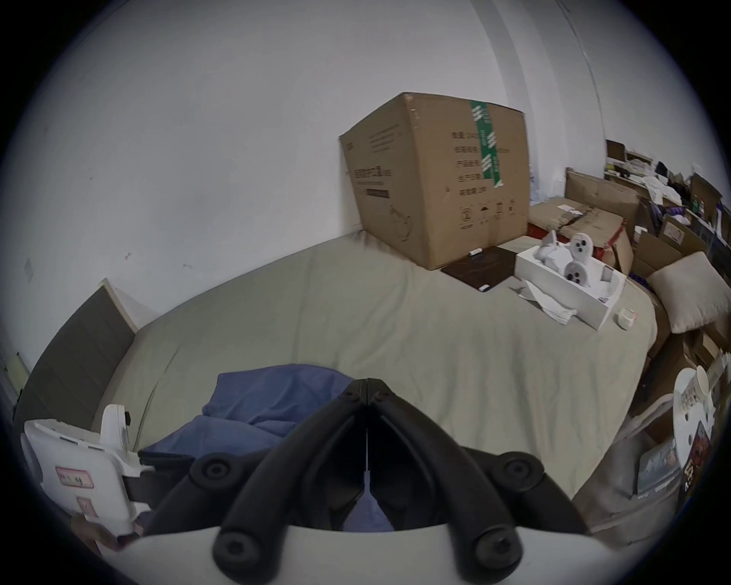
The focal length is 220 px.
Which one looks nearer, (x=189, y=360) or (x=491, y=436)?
(x=491, y=436)

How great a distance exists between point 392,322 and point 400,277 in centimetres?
18.7

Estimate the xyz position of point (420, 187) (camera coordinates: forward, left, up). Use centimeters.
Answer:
(50.2, -14.2, 26.9)

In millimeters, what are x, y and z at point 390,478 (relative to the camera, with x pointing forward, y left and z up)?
(71, -11, -81)

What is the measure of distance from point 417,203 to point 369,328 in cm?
35.9

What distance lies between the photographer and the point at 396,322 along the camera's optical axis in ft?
1.511

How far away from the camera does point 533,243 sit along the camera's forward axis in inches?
24.56

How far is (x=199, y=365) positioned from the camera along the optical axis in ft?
1.512

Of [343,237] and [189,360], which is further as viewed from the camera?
[343,237]

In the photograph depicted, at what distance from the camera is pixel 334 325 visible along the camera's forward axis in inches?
19.57

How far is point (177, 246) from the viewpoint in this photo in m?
0.778

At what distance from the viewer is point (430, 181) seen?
487 mm

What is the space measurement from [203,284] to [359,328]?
3.087 feet

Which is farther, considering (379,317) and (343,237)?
(343,237)

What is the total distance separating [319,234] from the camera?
1049 mm

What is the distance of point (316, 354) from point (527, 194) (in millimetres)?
899

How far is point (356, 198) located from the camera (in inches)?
40.02

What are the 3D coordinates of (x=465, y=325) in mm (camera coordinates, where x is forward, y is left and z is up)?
(406, -203, -66)

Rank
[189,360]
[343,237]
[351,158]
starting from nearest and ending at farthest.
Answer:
1. [189,360]
2. [351,158]
3. [343,237]

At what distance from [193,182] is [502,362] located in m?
1.245

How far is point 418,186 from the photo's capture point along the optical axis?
508 mm

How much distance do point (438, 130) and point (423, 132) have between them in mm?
47

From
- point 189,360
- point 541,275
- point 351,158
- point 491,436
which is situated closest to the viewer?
point 491,436
